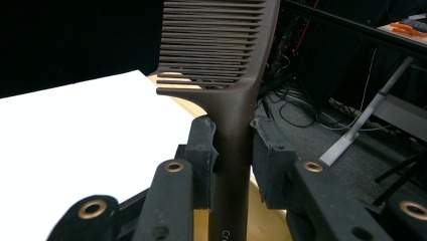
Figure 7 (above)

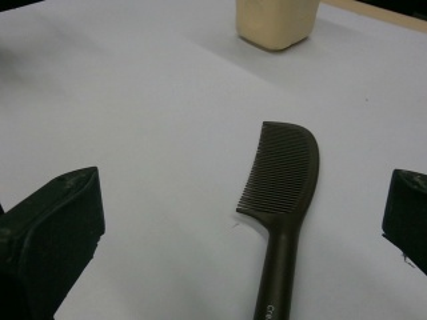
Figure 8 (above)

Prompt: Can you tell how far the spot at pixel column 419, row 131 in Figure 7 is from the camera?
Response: 117.1 cm

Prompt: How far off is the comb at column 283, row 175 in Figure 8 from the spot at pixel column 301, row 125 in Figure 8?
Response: 6.9 cm

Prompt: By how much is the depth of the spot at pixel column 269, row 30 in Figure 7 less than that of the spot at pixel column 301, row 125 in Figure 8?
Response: 18.3 cm

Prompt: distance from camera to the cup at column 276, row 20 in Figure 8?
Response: 32.3 cm

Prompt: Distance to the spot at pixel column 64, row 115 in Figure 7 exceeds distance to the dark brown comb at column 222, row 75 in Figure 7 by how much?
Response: 21.7 cm

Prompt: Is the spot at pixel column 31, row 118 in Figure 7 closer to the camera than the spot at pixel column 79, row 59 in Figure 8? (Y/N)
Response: Y

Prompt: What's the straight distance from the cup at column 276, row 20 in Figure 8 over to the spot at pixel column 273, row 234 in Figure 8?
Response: 24.7 cm

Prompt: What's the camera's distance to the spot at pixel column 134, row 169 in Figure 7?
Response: 26.2 cm

